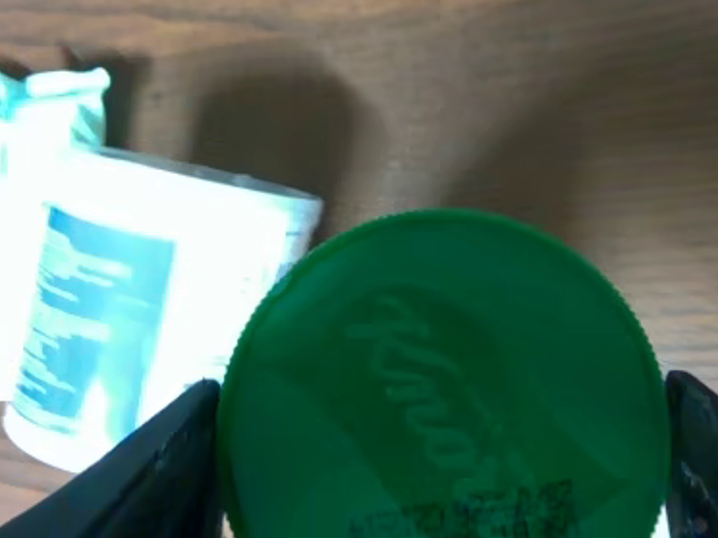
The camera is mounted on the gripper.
First claim: the green lid seen at (442, 421) is nearer the camera than the label seen at (103, 276). Second claim: the label seen at (103, 276) is nearer the camera than the green lid seen at (442, 421). Which is false, the second claim or the first claim?
A) the second claim B) the first claim
A)
If the photo were a map with north at the top, would the green lid seen at (442, 421) be north of the label seen at (103, 276)?
A) no B) yes
A)
Is a leftward move in the image the correct choice for getting from the green lid seen at (442, 421) to the label seen at (103, 276)?
A) yes B) no
A)
Suppose the gripper picks items starting from the bottom of the frame and working up. Which of the green lid seen at (442, 421) or the label seen at (103, 276) does it pick first?
A) the green lid B) the label
A)
Would pushing the label seen at (103, 276) to the right, as seen from the camera, move it toward the green lid seen at (442, 421)?
A) no B) yes
B)
If the green lid seen at (442, 421) were moved to exactly where the label seen at (103, 276) is, would it look smaller in the photo?
A) no B) yes
B)
